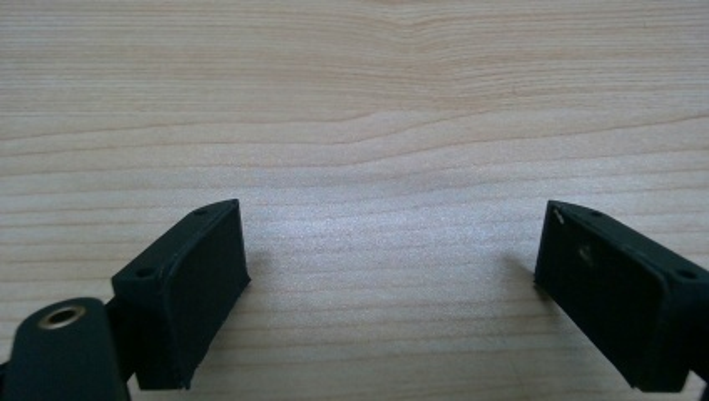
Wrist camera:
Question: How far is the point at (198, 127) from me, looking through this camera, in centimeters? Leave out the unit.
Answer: 12.8

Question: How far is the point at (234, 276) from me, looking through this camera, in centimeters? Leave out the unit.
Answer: 8.4

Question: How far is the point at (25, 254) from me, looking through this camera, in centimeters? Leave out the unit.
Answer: 10.7

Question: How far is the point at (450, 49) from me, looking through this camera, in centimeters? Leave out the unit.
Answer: 14.5

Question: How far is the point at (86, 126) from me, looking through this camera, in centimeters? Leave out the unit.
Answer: 12.9

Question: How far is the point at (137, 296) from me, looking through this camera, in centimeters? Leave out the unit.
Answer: 6.1

